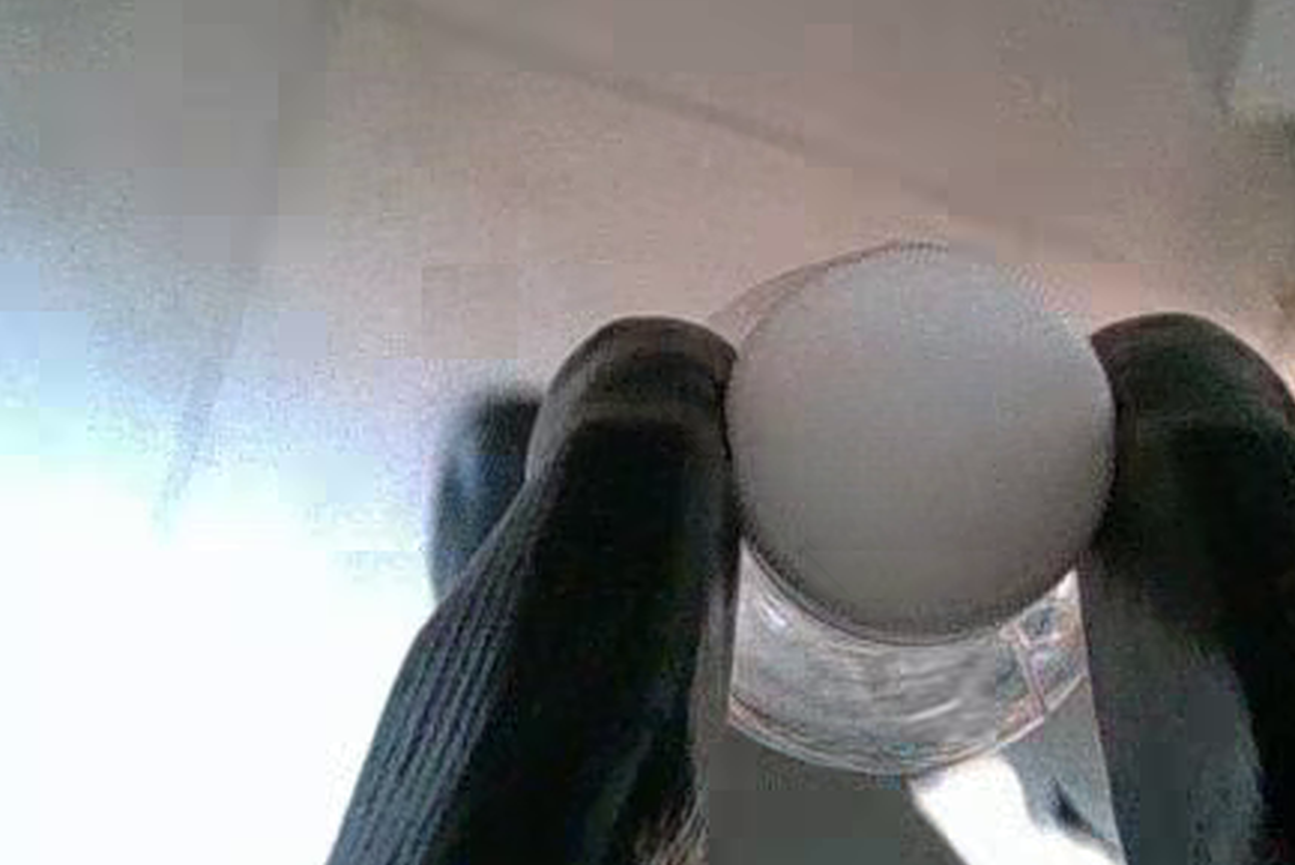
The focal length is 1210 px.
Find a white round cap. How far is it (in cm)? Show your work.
Position in the image: (919, 423)
Endpoints: (889, 248), (959, 631)
Apparent size = sqrt((959 - 889)^2 + (631 - 248)^2) = 389 px
Real size: about 2.9 cm
Depth = focal length * real size / apparent size = 1210 * 2.9 / 389 = 9.0 cm
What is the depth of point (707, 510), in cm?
7.7
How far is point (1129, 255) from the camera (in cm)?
73.0
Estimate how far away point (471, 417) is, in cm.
61.0
